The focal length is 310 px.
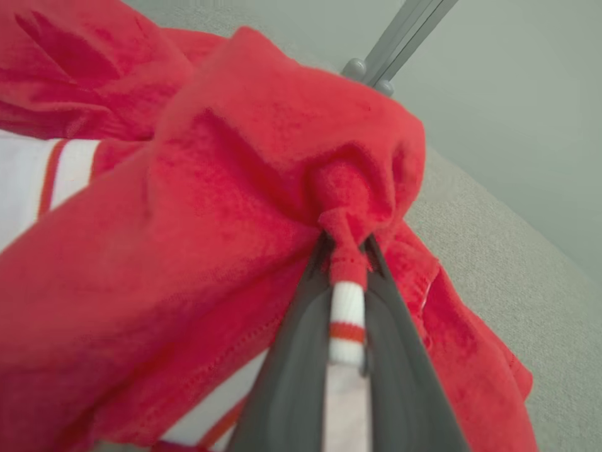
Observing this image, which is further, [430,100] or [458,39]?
[430,100]

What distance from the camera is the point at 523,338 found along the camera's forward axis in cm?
20.8

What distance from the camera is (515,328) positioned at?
0.209m

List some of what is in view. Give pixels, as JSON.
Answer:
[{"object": "garment", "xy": [247, 189]}]

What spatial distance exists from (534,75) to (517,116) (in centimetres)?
7.4

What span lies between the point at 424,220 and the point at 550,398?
151 mm

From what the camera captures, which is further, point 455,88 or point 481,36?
point 455,88

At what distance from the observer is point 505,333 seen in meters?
0.202

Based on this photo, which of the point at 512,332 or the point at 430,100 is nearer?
the point at 512,332

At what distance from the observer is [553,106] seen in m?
0.459

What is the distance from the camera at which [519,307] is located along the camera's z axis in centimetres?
22.3

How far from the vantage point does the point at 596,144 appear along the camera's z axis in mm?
472

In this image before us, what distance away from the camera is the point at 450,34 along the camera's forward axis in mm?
449

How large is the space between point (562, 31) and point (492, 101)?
0.443 ft

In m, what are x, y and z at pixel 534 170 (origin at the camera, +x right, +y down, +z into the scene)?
(0.462, -0.110, 0.553)

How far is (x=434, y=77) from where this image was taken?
0.506 m

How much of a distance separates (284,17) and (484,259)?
20.39 inches

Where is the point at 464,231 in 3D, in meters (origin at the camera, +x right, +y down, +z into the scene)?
(0.136, 0.005, 0.241)
